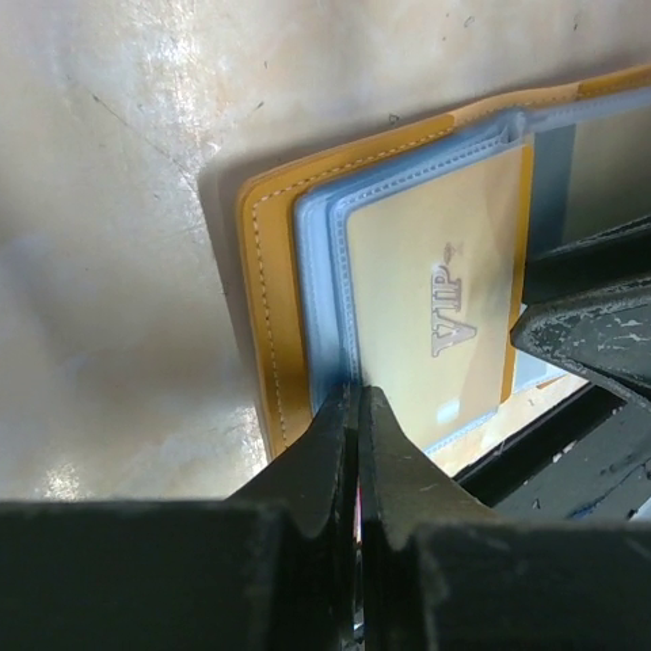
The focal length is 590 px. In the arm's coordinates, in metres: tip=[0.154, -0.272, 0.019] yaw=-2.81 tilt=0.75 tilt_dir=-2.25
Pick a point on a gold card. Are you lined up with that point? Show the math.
Gold card: pixel (436, 238)
Going straight down, the gripper lands at: (335, 386)
Error right in the image: about 0.021 m
Error up in the image: about 0.039 m
Image right, in the arm's axes = (cos(yaw), sin(yaw)) = (cos(-2.81), sin(-2.81)) = (-0.946, -0.326)
Image up, in the arm's axes = (-sin(yaw), cos(yaw)) = (0.326, -0.946)
Move = error right * image right + error up * image up = 0.021 * (-0.946, -0.326) + 0.039 * (0.326, -0.946) = (-0.007, -0.044) m
New position = tip + move = (0.154, -0.272) + (-0.007, -0.044) = (0.147, -0.316) m
Length of the move = sqrt((-0.007)^2 + (-0.044)^2) = 0.045 m
Lined up (within 0.02 m)? 0.045 >= 0.02, so no
